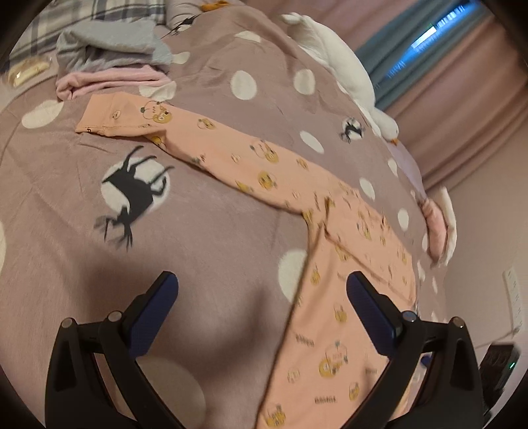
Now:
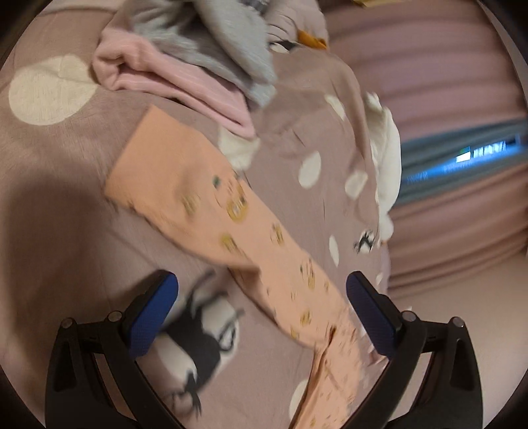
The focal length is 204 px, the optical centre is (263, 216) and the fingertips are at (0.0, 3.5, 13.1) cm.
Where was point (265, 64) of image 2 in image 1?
[149, 41]
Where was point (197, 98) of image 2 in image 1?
[117, 80]
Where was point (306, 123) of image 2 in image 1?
[217, 57]
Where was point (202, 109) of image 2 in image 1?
[123, 83]
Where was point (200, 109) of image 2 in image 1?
[122, 84]
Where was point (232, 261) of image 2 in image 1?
[148, 130]
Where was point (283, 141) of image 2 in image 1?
[201, 75]
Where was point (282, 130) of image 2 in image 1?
[199, 71]
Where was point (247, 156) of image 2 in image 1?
[169, 93]
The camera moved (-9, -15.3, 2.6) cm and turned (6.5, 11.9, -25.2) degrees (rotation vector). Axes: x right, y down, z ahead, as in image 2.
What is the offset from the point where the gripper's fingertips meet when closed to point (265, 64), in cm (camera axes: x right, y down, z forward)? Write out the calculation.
Match in image 1: (149, 41)
Lens distortion: too large to triangulate
Depth by eye ~ 16.5 cm
Right of the camera ~ 0.2 cm
Down from the camera ~ -15.4 cm
From the fingertips = (right, down, depth) - fingertips = (0.2, -15.4, 16.5) - (0.0, 3.5, 13.1) = (0.2, -18.9, 3.4) cm
Would closing now pinch that exact spot? no
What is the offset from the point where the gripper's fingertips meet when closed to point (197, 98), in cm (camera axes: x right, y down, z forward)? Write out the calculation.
Match in image 1: (117, 80)
Lens distortion: too large to triangulate
Depth by eye ~ 14.7 cm
Right of the camera ~ -5.7 cm
Down from the camera ~ -10.1 cm
From the fingertips = (right, down, depth) - fingertips = (-5.7, -10.1, 14.7) - (0.0, 3.5, 13.1) = (-5.7, -13.6, 1.6) cm
Would closing now pinch that exact spot? no
